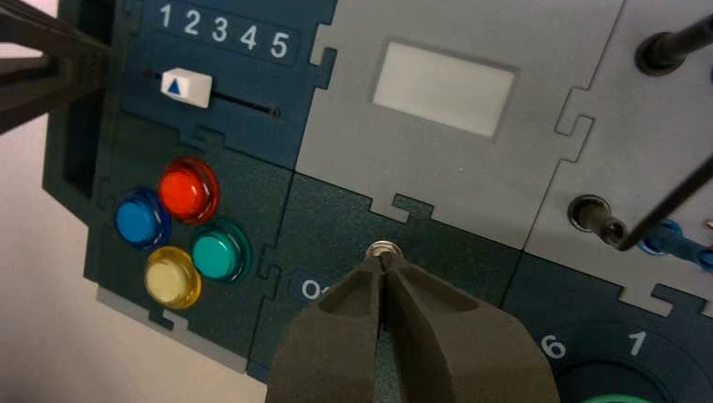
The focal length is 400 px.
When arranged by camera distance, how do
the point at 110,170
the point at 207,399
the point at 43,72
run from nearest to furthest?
the point at 43,72
the point at 110,170
the point at 207,399

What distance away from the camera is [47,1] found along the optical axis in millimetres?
295

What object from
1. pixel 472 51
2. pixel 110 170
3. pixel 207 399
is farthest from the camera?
pixel 207 399

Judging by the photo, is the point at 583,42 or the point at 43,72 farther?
the point at 43,72

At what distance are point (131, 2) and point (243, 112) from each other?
79 millimetres

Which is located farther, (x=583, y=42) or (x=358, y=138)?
(x=358, y=138)

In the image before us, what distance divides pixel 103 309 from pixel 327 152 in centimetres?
29.2

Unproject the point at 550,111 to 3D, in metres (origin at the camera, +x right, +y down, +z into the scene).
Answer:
(0.071, -0.033, 0.143)

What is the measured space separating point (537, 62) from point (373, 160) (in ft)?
0.234

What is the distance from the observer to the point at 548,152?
0.146 meters

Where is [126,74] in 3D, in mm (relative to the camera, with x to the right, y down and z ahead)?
(-114, -63, 194)

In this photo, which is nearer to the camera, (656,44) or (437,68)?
(656,44)

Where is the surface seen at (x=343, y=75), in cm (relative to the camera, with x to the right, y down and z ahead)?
(-0.5, -5.2, 16.4)

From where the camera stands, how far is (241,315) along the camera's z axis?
0.198m

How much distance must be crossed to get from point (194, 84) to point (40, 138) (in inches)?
10.08

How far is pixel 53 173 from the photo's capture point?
0.720ft

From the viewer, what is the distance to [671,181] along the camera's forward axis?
136mm

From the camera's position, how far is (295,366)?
0.234 ft

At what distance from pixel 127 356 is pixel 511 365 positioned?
1.213ft

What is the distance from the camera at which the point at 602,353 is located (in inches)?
5.98

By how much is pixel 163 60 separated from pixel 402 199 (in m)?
0.131

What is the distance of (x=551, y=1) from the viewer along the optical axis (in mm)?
138

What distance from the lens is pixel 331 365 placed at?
0.234 feet
